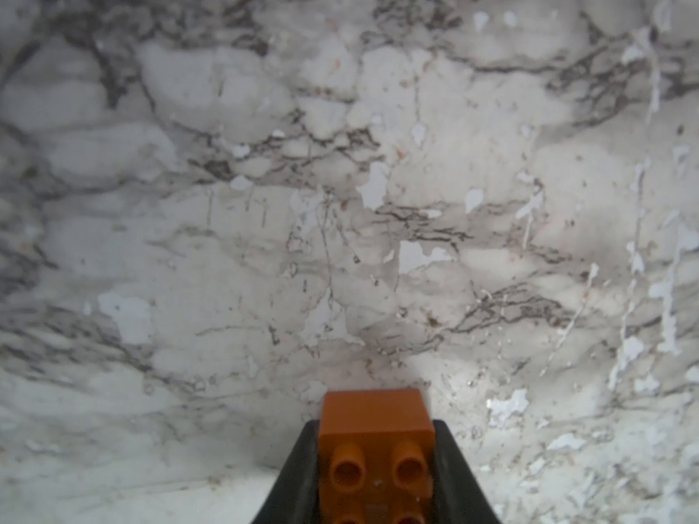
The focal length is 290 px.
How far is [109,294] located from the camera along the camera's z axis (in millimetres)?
89

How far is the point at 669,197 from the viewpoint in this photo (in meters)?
0.09

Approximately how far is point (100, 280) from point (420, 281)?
9.3cm

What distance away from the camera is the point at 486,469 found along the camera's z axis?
0.10 m

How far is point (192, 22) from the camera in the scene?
0.264 ft

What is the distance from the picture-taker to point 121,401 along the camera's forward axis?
9.4 cm

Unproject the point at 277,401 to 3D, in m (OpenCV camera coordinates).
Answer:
(-0.023, 0.042, 0.095)

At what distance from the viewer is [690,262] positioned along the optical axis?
92 millimetres

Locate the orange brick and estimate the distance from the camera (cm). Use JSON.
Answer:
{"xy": [376, 431], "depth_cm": 7.7}

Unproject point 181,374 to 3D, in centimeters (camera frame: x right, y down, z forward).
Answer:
(-5.1, 3.2, 9.3)

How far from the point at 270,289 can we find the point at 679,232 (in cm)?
13.4

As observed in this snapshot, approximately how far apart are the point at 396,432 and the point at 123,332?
0.274 feet

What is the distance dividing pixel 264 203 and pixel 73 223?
0.171 feet

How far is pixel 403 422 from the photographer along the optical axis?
0.264 feet

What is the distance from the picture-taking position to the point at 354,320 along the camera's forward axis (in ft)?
0.30
